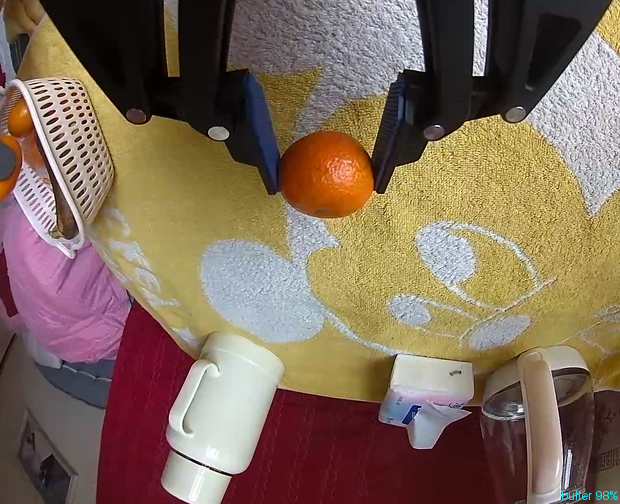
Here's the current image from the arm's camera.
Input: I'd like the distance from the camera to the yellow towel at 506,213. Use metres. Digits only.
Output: 0.144
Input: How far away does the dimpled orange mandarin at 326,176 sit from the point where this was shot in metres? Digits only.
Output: 0.100
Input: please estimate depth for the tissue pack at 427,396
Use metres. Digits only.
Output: 0.243
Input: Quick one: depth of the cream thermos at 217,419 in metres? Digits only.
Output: 0.283
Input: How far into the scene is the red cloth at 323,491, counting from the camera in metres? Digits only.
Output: 0.586
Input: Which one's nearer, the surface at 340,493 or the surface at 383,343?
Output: surface at 383,343
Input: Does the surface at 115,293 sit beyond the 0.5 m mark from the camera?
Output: Yes
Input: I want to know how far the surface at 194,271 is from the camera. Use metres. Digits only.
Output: 0.276
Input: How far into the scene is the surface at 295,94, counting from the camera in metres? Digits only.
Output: 0.136
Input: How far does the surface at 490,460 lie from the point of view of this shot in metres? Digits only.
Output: 0.210
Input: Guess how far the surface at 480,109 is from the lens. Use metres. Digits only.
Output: 0.068
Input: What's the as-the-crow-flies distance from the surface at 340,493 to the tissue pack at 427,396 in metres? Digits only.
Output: 0.625
